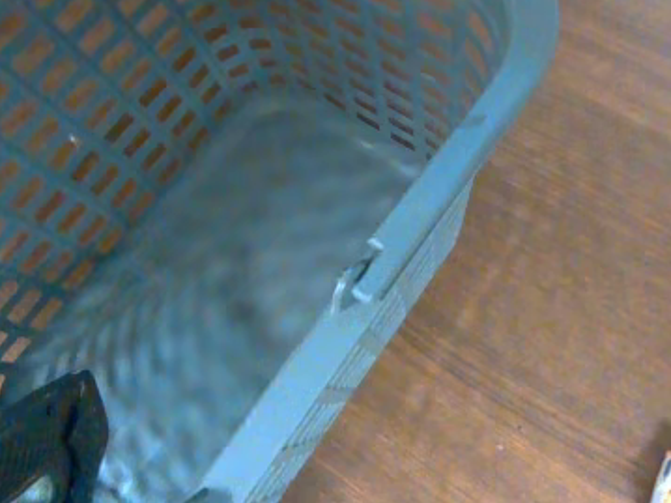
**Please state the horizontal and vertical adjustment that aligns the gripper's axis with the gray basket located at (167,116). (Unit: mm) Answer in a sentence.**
You'd move 193 mm left and 92 mm down.

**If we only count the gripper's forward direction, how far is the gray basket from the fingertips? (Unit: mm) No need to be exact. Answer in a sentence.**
That'd be 391 mm.

